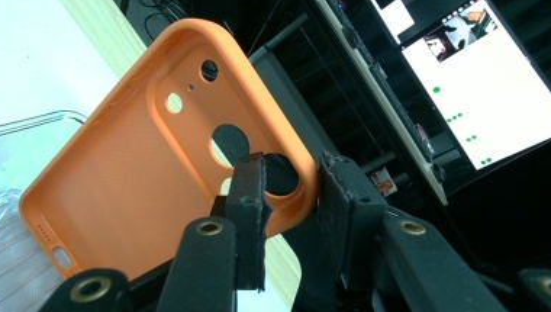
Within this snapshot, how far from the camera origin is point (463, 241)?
0.95 meters

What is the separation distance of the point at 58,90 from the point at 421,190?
0.95m

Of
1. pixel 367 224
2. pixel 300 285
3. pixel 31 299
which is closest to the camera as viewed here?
pixel 367 224

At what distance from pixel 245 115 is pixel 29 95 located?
0.19 metres

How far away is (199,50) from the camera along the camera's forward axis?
98 mm

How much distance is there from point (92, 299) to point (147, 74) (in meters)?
0.07

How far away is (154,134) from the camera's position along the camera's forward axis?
11.5 centimetres

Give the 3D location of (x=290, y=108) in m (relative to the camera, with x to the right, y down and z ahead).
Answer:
(0.075, -0.239, 1.585)

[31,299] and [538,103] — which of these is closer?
[31,299]

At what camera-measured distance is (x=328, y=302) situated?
78.0 centimetres

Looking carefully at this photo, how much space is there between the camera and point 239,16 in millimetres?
1673

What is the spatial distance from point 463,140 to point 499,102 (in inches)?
7.10

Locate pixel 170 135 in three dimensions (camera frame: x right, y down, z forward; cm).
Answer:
(-3.9, -0.7, 11.5)

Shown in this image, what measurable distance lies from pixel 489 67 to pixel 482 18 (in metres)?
0.18

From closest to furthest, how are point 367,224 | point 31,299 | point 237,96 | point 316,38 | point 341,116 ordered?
point 367,224 → point 237,96 → point 31,299 → point 316,38 → point 341,116

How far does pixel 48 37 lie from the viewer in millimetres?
237

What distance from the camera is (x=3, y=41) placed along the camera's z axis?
20.6cm

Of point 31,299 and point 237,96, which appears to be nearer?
point 237,96

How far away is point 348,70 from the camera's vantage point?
898mm

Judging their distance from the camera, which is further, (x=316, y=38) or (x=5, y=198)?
(x=316, y=38)

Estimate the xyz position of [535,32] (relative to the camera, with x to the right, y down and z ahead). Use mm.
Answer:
(1184, -561, 1474)

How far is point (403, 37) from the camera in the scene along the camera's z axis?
1299 millimetres

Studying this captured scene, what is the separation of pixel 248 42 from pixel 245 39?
0.02 metres
